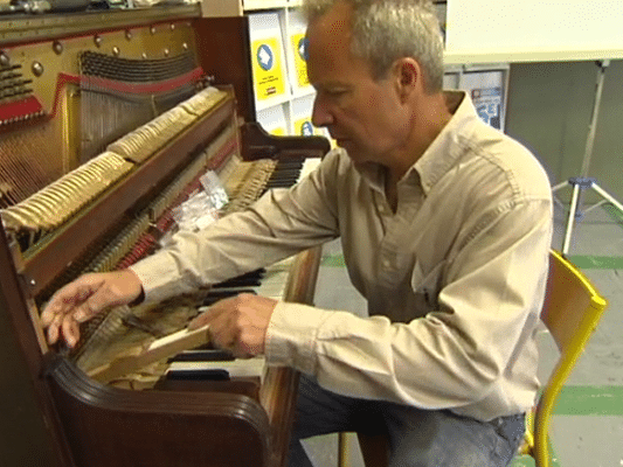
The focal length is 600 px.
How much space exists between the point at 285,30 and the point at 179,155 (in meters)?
2.23

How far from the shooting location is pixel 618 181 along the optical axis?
412 cm

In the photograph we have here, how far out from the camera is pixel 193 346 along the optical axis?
0.97 metres

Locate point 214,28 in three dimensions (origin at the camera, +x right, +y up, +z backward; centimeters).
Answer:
(-34, 72, -211)

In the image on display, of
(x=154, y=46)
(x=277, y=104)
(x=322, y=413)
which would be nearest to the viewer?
(x=322, y=413)

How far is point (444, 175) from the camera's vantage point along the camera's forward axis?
1083 mm

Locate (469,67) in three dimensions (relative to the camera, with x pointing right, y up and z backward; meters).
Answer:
(1.01, 1.07, -3.91)

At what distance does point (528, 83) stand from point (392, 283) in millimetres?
3266

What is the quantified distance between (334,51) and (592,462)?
1.69m

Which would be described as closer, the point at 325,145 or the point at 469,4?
the point at 325,145

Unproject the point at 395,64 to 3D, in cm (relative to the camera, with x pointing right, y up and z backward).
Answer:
(14, 28, -100)

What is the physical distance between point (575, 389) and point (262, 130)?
5.13 feet

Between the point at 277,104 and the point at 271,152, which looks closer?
the point at 271,152

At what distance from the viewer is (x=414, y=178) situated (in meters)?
1.10

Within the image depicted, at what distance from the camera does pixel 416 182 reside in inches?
43.6

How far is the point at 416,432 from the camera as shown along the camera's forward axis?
1.18 m

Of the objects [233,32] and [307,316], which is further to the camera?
[233,32]

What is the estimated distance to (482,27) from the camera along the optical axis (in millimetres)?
3555

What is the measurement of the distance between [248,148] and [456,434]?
1410mm

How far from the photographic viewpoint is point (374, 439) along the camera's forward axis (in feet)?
4.61

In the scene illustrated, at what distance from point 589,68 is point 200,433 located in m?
3.92

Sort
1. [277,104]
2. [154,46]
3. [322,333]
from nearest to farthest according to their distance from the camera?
[322,333], [154,46], [277,104]

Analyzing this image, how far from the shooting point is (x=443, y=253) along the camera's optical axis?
1.10 metres
